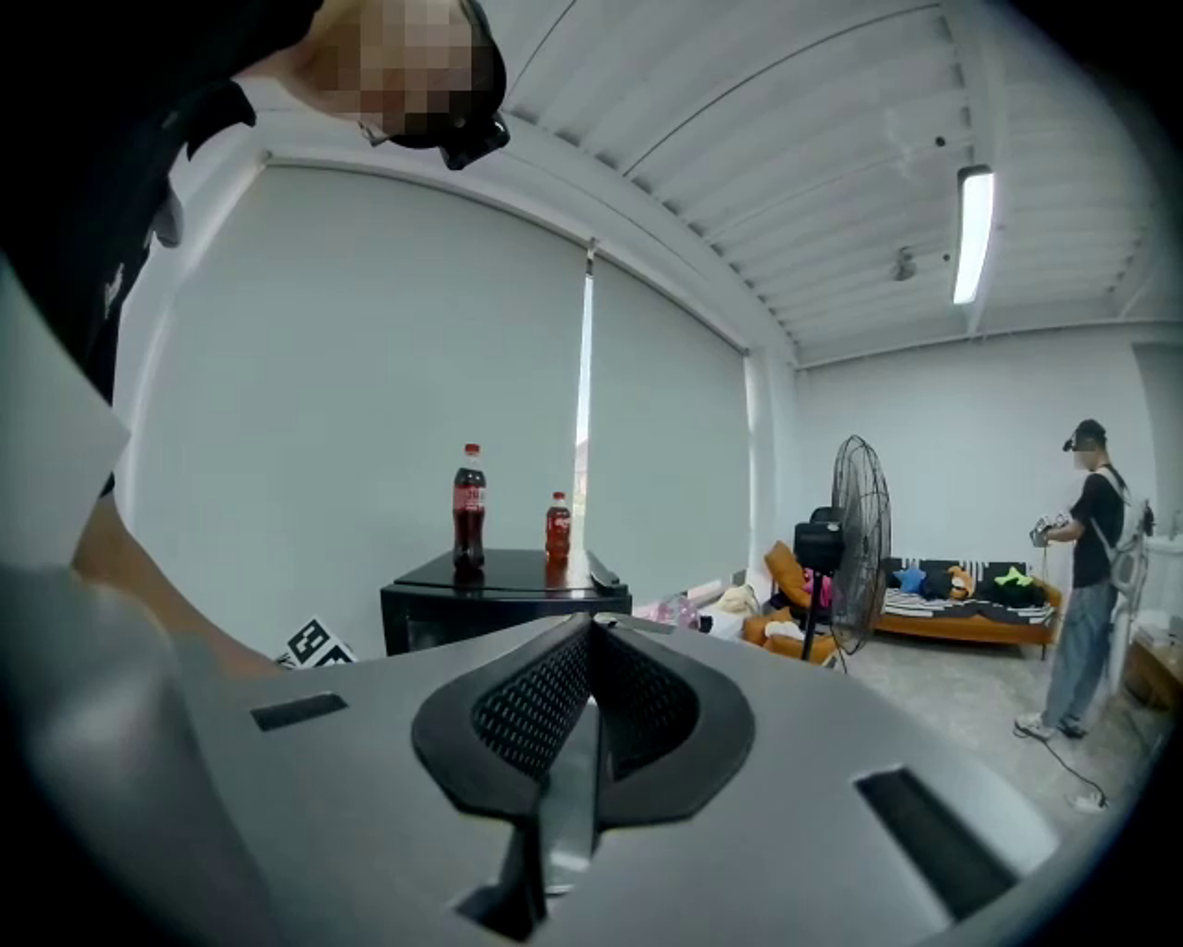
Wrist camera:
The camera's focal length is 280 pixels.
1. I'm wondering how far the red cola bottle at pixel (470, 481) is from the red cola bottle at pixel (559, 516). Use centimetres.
23.3 cm.
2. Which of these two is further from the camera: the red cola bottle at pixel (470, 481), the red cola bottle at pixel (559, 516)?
The red cola bottle at pixel (559, 516).
